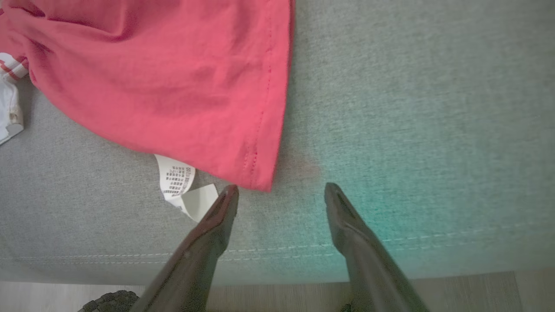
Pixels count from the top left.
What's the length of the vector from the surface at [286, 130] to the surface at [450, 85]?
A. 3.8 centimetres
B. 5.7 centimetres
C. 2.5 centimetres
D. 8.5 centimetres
D

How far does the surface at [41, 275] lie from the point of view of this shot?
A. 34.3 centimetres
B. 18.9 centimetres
B

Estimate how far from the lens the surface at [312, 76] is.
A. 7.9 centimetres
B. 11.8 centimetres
B

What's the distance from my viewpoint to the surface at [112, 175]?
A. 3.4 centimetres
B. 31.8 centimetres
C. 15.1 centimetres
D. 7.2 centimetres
C

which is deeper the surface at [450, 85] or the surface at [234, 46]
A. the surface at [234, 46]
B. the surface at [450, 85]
A

